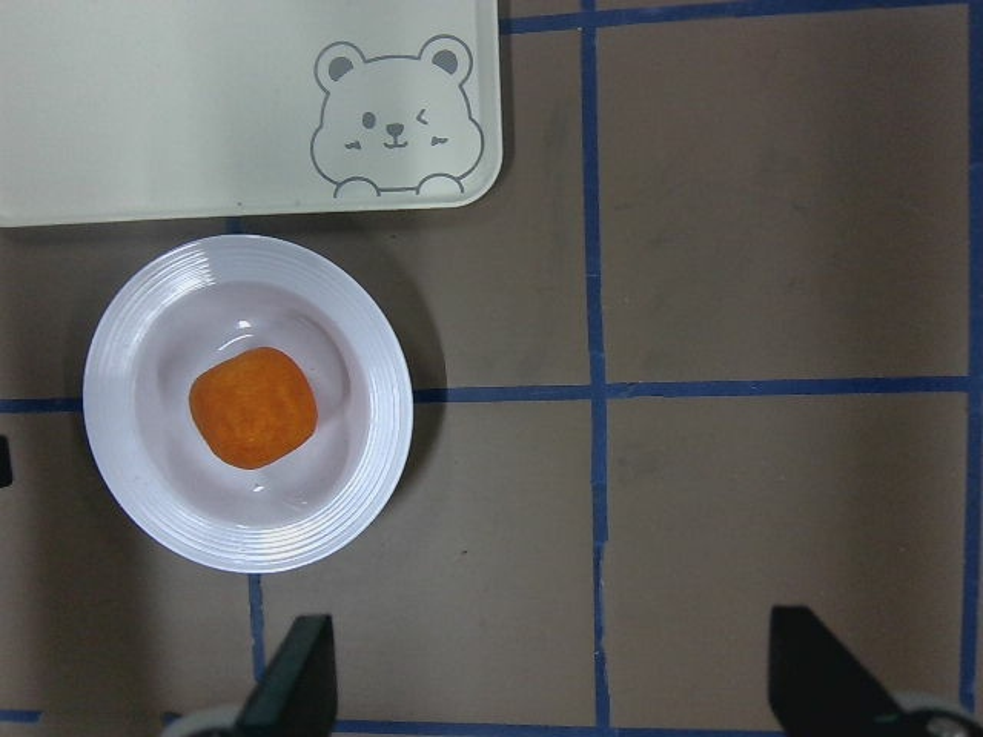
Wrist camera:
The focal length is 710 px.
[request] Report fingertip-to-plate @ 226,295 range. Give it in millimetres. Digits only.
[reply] 377
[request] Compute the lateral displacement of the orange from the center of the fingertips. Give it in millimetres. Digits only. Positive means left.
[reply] +156
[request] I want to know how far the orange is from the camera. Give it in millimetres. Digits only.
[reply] 422
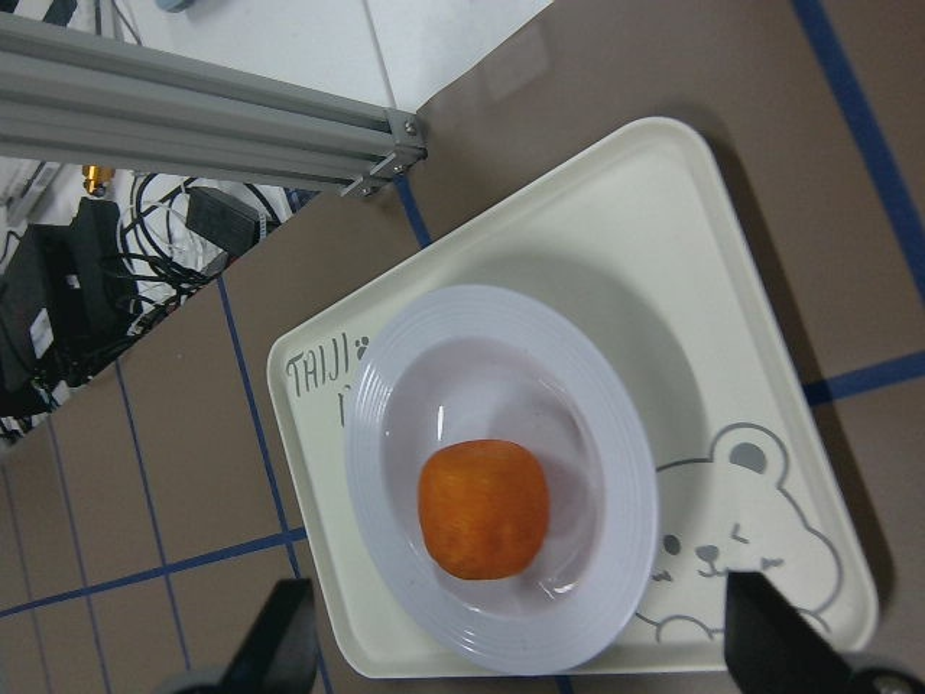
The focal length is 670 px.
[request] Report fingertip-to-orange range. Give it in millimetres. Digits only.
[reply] 180
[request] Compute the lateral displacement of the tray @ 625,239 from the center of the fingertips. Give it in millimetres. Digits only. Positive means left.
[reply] -70
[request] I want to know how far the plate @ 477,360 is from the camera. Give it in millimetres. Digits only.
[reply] 413
